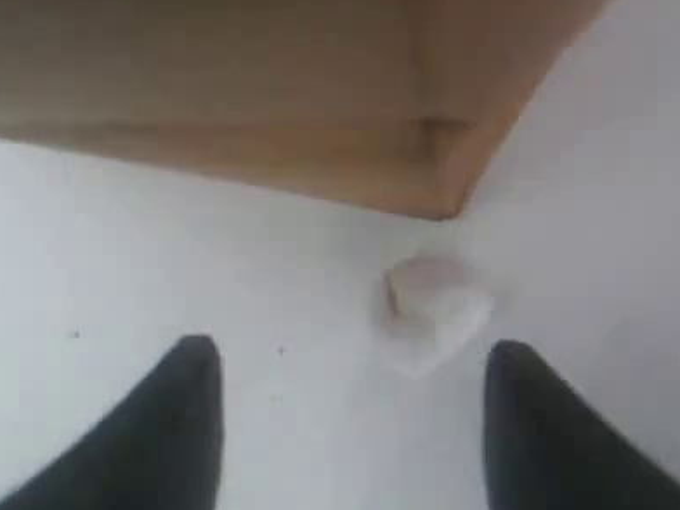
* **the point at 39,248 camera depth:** 16 cm
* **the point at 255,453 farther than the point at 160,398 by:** 6 cm
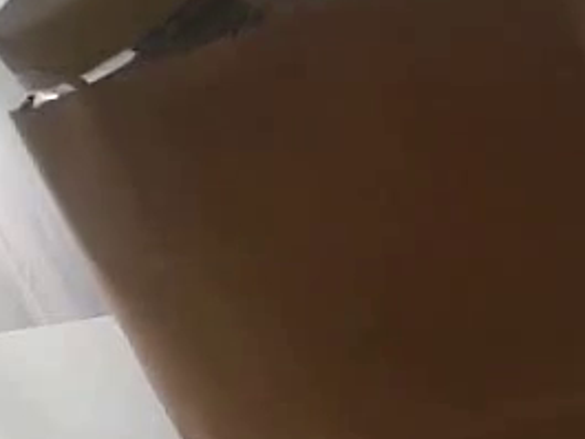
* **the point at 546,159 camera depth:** 28 cm
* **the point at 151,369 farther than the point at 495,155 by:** 9 cm
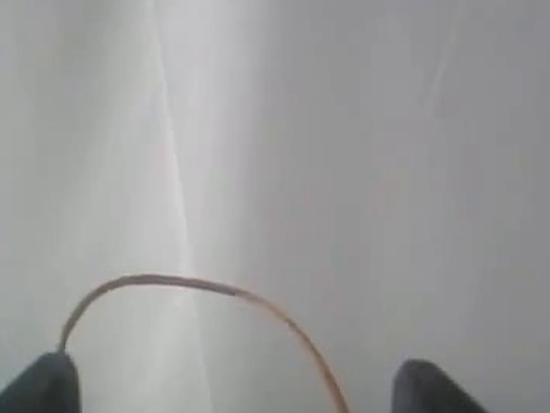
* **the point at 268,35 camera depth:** 49 cm
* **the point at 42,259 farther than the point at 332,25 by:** 7 cm
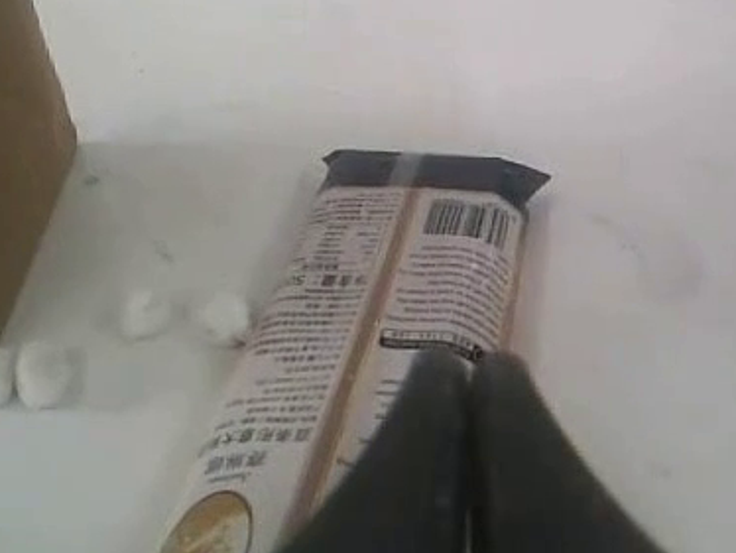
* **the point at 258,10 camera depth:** 59 cm
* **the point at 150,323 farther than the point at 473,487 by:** 28 cm
